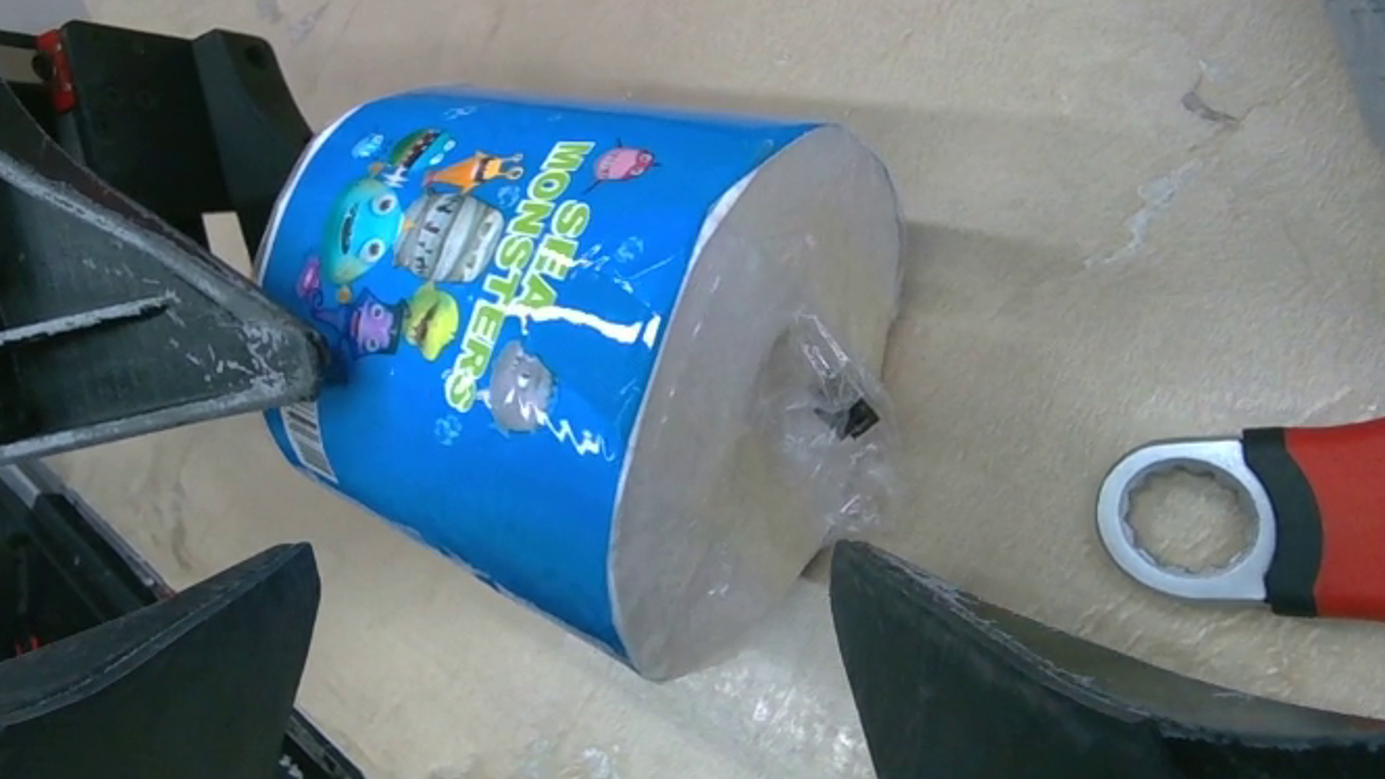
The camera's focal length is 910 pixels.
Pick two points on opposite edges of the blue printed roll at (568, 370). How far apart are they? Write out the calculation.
Physical size: about 9.3 cm
Opposite edges: (545, 613), (595, 105)
Size in the image = sqrt((595 - 545)^2 + (613 - 105)^2) = 510 px
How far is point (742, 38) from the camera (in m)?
0.27
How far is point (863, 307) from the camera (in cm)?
19.2
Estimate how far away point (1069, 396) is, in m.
0.20
